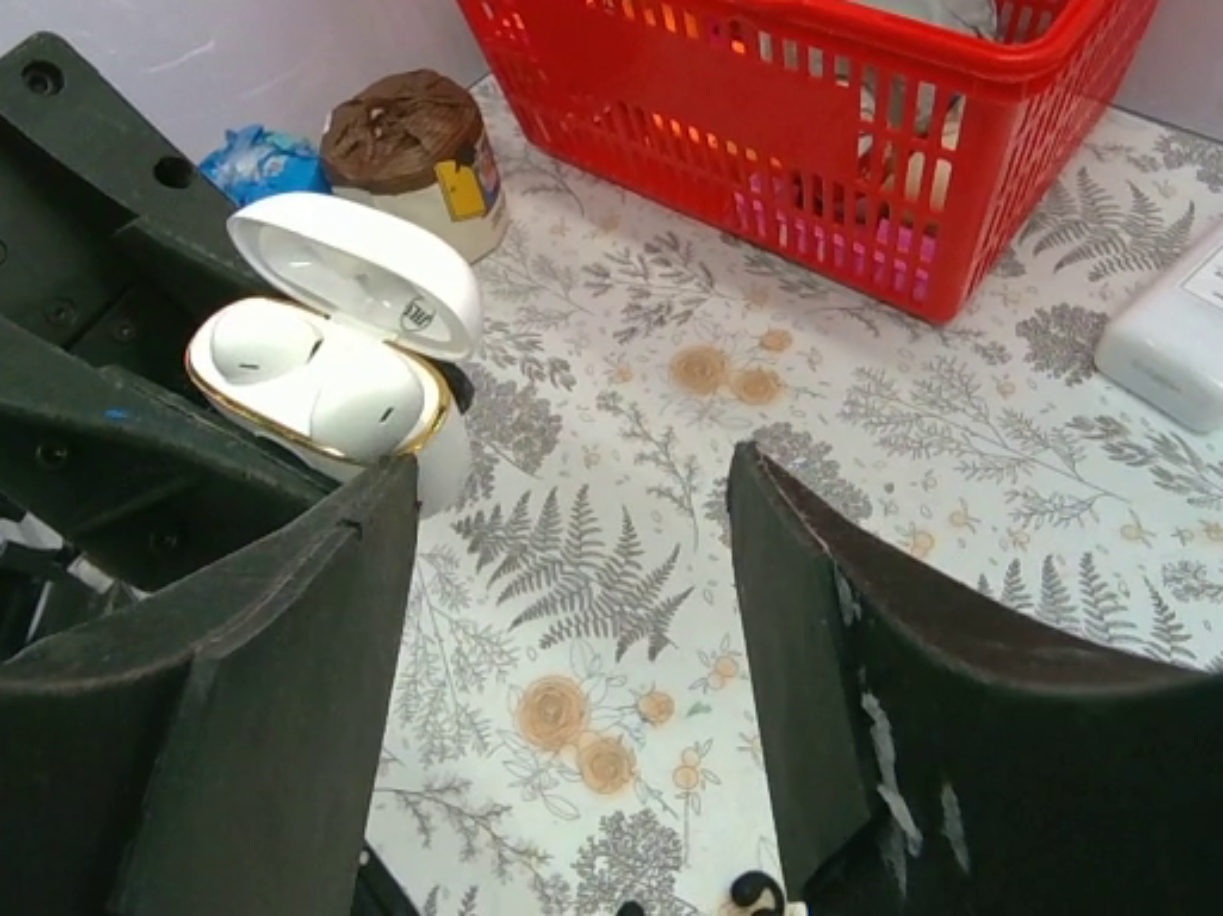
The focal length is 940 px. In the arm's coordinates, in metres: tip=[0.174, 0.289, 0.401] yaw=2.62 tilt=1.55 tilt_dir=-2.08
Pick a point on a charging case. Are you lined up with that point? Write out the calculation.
Charging case: at (365, 273)
Spot straight below the gripper: (754, 888)
Gap right in the image ≈ -0.030 m
Gap up in the image ≈ 0.031 m
Image right, in the arm's axes = (cos(yaw), sin(yaw)) = (cos(2.62), sin(2.62)) = (-0.867, 0.498)
Image up, in the arm's axes = (-sin(yaw), cos(yaw)) = (-0.498, -0.867)
Move = gap right × image right + gap up × image up = -0.030 × (-0.867, 0.498) + 0.031 × (-0.498, -0.867) = (0.011, -0.042) m
Target = tip + move = (0.174, 0.289) + (0.011, -0.042) = (0.185, 0.247) m
Distance to move = √(0.011² + (-0.042)²) = 0.043 m
Lined up (within 0.02 m)? 0.043 ≥ 0.02, so no
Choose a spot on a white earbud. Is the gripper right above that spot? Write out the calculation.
White earbud: at (263, 342)
Spot straight below the gripper: (754, 888)
Gap right in the image ≈ -0.050 m
Gap up in the image ≈ 0.023 m
Image right, in the arm's axes = (cos(yaw), sin(yaw)) = (cos(2.62), sin(2.62)) = (-0.867, 0.498)
Image up, in the arm's axes = (-sin(yaw), cos(yaw)) = (-0.498, -0.867)
Move = gap right × image right + gap up × image up = -0.050 × (-0.867, 0.498) + 0.023 × (-0.498, -0.867) = (0.032, -0.045) m
Target = tip + move = (0.174, 0.289) + (0.032, -0.045) = (0.206, 0.244) m
Distance to move = √(0.032² + (-0.045)²) = 0.055 m
Lined up (within 0.02 m)? 0.055 ≥ 0.02, so no
